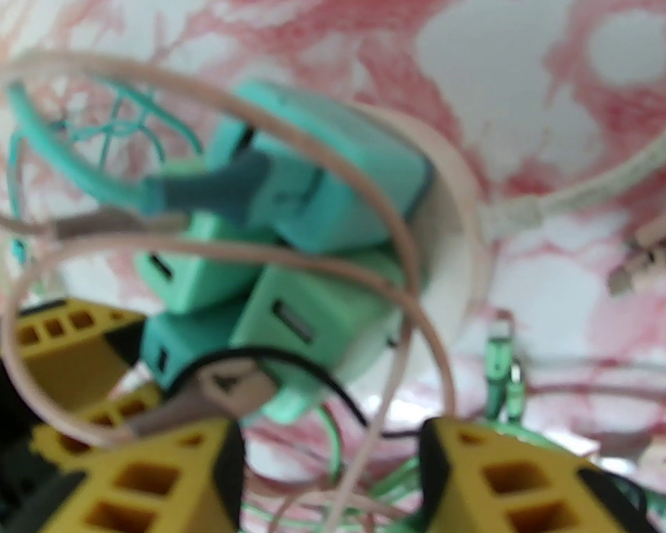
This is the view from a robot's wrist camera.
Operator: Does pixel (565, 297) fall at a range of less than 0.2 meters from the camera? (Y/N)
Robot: Y
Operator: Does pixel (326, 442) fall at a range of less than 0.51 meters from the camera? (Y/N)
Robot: Y
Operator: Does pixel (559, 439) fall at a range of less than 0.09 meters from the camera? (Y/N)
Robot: N
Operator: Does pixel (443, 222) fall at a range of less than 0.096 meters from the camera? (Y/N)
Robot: N
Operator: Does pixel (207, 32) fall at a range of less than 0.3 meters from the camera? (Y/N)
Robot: Y
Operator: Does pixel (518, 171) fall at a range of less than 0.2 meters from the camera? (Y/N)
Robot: Y
